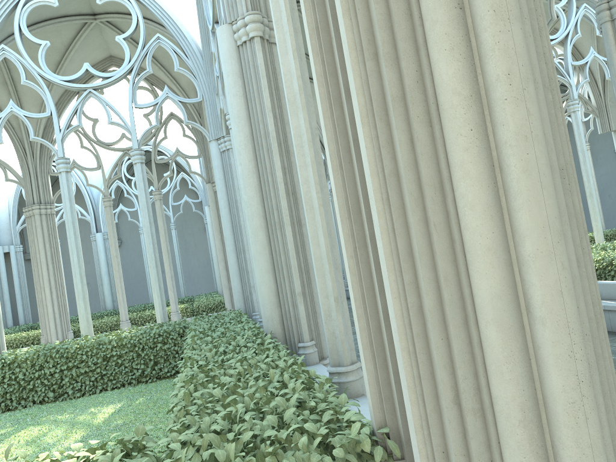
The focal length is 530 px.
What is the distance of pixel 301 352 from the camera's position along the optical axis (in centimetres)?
507

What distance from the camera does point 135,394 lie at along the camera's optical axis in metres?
7.68

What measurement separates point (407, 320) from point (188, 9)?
37.4ft

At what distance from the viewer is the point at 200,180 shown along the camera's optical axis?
2274 centimetres

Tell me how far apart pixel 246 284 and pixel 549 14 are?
6.49 m

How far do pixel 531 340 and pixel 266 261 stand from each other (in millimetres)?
3971

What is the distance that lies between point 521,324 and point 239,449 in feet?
4.15

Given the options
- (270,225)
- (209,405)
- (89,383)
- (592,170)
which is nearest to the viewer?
(209,405)

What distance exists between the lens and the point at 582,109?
18.8 m

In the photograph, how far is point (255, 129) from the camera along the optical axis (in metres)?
5.33

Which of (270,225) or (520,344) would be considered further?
(270,225)

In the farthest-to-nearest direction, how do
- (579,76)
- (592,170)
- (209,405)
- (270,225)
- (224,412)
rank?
(592,170), (579,76), (270,225), (209,405), (224,412)

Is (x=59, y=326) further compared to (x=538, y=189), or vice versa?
(x=59, y=326)

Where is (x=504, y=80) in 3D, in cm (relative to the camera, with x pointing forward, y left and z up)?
(141, -52, 40)

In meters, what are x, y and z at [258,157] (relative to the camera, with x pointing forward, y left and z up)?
(5.32, 0.49, 0.73)

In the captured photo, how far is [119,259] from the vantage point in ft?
45.6

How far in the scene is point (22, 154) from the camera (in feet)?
44.1

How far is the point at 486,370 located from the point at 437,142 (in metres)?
0.65

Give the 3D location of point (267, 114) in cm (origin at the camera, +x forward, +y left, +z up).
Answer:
(520, 40, 113)

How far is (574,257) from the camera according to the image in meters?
1.50

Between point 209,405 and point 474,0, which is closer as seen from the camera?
point 474,0

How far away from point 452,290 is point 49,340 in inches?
542

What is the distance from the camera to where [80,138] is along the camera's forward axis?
13991 millimetres
